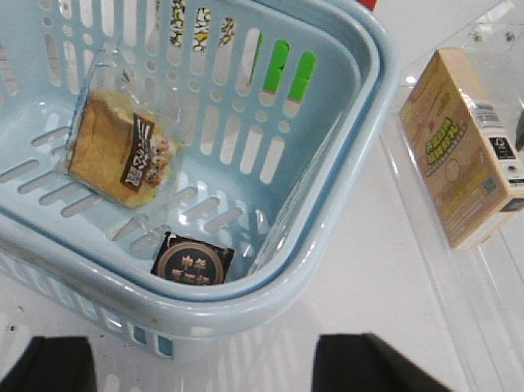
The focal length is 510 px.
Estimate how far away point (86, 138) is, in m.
0.40
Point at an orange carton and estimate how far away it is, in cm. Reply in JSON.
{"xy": [463, 150], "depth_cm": 41.6}
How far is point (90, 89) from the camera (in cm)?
43.8
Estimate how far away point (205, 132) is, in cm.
42.0
